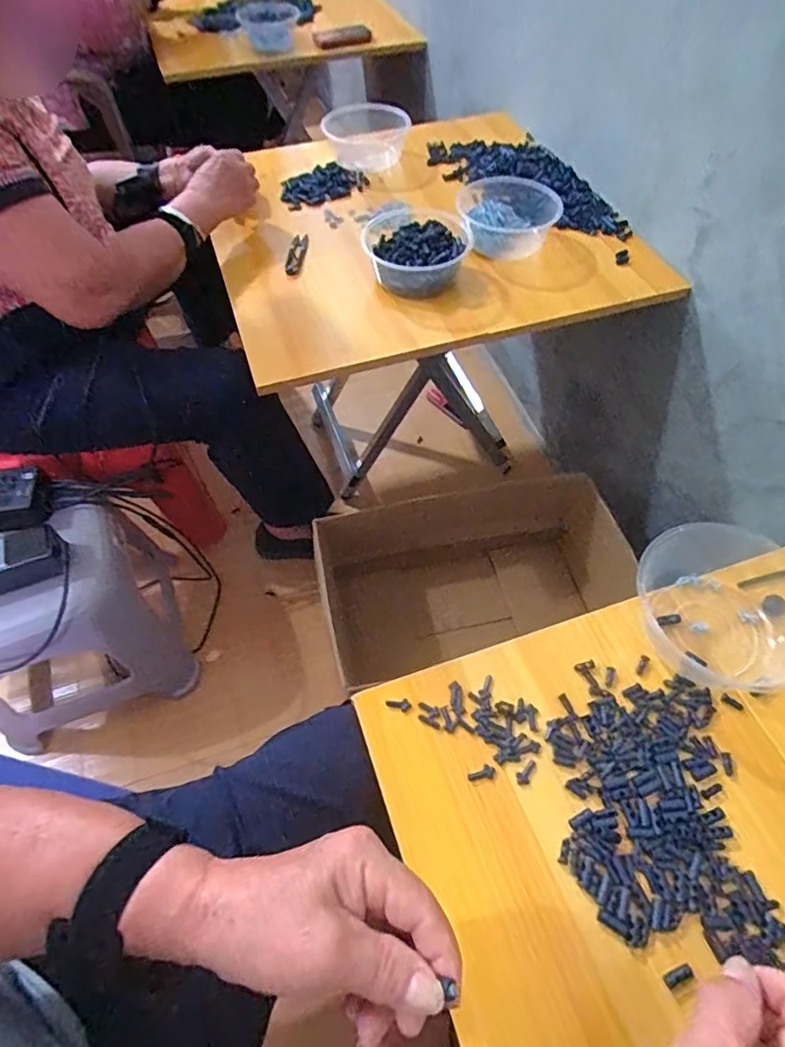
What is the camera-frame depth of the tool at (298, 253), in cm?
87.7
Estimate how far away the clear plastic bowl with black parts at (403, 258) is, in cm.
81.5
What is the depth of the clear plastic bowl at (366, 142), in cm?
102.7
